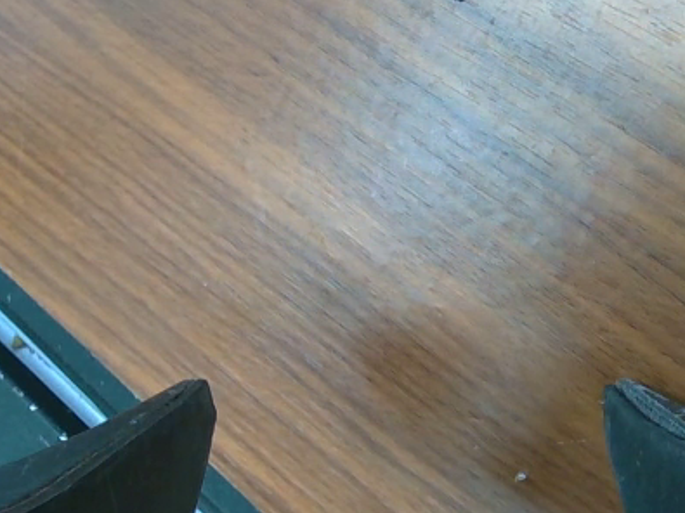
camera to the point at (x=245, y=163) longer than camera to the point at (x=165, y=448)?
Yep.
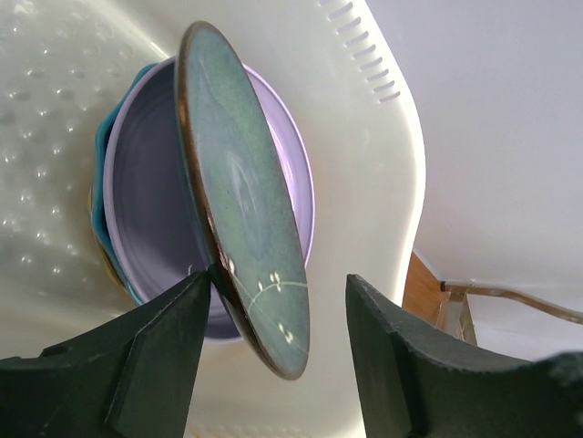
camera to the point at (x=92, y=332) longer than camera to the point at (x=307, y=108)?
Nope.
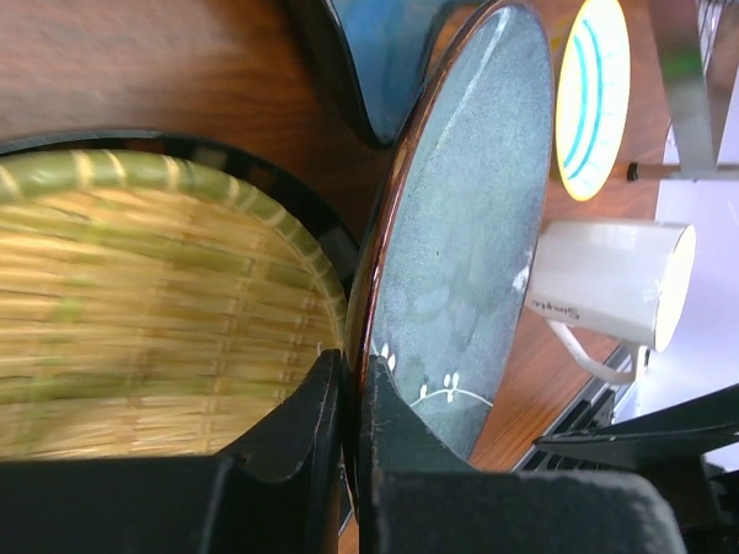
camera to the point at (x=375, y=46) longer than camera to the point at (x=143, y=146)?
Yep.
